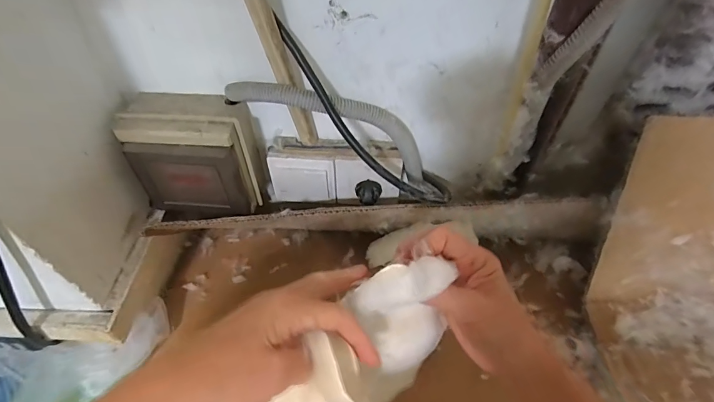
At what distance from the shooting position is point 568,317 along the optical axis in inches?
20.34

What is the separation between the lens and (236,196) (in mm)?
476

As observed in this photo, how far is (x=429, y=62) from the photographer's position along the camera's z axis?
16.62 inches

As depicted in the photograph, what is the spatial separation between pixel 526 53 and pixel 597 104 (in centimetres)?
11.1

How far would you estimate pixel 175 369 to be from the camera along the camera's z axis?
0.201 m

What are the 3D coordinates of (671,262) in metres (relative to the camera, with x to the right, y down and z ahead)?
(0.371, 0.073, 0.452)

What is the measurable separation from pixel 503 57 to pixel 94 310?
53.4cm

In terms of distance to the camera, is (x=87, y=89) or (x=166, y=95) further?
(x=166, y=95)

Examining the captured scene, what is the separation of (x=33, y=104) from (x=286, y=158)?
24.7cm

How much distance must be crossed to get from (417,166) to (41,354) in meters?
0.494

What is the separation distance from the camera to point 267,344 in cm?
21.6

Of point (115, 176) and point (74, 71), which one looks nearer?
point (74, 71)

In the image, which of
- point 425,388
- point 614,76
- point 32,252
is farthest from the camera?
point 425,388

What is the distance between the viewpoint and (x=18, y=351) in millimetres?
436

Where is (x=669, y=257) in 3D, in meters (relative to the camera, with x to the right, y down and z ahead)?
(0.368, 0.066, 0.450)

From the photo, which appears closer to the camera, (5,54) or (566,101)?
(5,54)

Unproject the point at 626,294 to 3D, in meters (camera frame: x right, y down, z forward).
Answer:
(0.332, 0.115, 0.472)

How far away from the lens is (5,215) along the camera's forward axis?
32.2 centimetres

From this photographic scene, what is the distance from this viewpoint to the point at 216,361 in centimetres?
20.6

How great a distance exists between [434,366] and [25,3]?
0.541 metres

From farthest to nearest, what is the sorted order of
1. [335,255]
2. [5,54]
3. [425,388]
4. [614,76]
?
[335,255] → [425,388] → [614,76] → [5,54]

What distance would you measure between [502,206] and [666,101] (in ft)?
0.643

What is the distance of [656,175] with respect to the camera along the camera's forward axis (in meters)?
0.411
